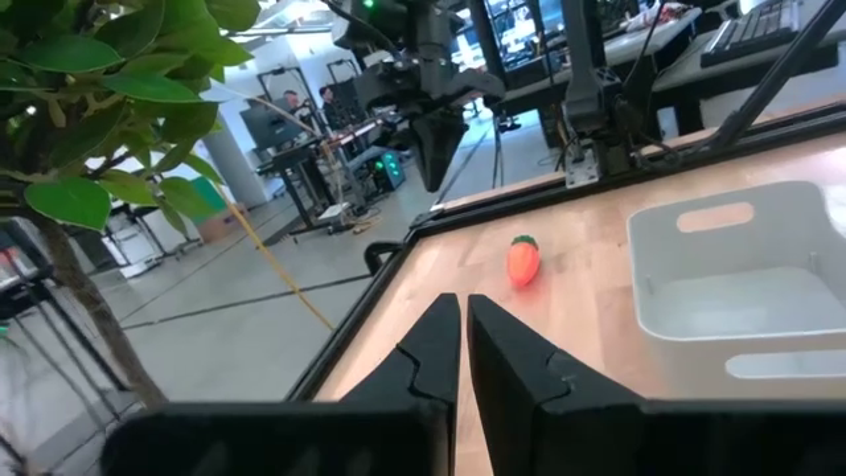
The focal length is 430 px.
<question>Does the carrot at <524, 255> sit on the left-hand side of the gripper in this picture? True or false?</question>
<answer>false</answer>
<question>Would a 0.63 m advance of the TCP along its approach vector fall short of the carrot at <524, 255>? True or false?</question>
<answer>false</answer>
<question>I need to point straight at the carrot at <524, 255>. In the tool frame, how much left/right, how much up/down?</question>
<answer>0.105 m right, 0.133 m down</answer>
